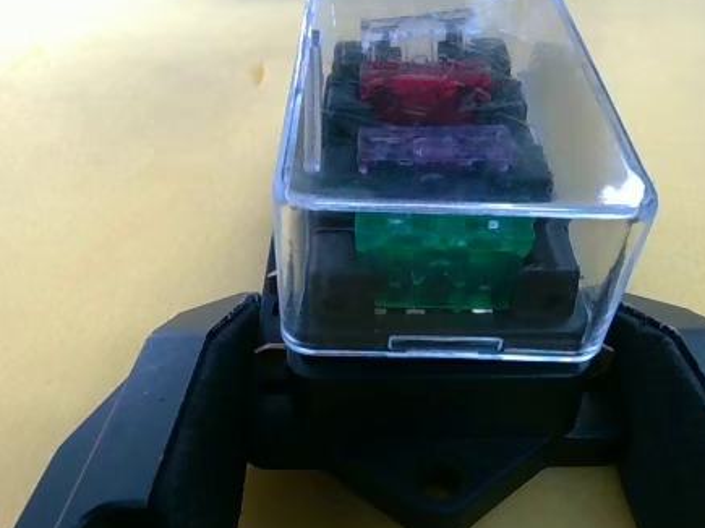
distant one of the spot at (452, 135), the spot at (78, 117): the spot at (78, 117)
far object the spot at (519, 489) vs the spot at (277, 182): the spot at (519, 489)
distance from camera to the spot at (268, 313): 90 millimeters
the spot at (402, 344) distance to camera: 74 millimeters
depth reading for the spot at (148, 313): 117 millimeters
